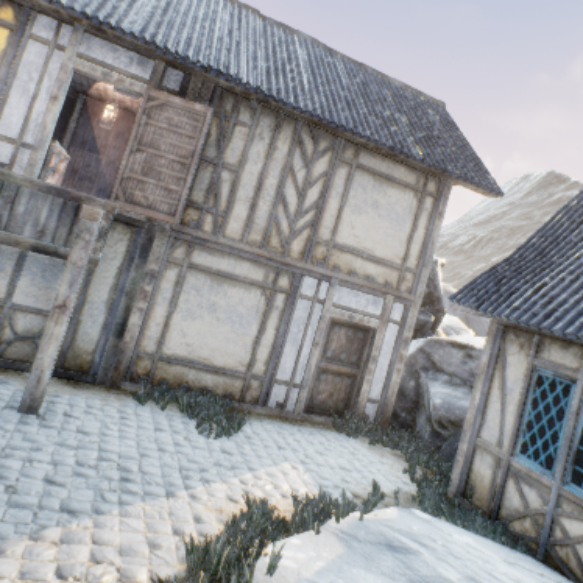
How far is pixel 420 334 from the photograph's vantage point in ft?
47.0

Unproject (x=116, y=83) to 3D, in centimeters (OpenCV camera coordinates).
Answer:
(-305, -368, 861)

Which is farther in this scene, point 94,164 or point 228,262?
point 94,164

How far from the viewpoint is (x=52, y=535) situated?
4711mm

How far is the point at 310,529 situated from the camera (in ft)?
19.2

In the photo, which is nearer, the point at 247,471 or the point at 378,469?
the point at 247,471

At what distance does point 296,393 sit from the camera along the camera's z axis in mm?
10432

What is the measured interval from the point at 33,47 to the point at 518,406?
9.55 meters

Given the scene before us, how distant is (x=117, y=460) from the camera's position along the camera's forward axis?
21.3 ft

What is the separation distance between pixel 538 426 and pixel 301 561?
13.1 feet

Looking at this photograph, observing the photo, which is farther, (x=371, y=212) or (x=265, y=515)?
(x=371, y=212)

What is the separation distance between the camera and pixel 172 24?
9063mm

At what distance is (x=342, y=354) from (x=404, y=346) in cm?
149

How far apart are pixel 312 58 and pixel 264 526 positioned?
392 inches

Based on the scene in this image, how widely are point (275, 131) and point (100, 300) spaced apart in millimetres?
4493

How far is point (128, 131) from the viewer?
13.7 m

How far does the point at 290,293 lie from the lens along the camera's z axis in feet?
33.1

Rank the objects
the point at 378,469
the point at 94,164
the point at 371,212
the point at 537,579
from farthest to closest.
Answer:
the point at 94,164, the point at 371,212, the point at 378,469, the point at 537,579

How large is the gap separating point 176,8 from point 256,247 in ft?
16.9

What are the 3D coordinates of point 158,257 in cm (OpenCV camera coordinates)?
(-240, -66, 924)

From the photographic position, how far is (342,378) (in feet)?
35.5

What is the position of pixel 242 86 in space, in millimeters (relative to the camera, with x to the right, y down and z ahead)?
(-869, -3727, 8743)

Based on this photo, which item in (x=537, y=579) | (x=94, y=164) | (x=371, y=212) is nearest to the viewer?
(x=537, y=579)
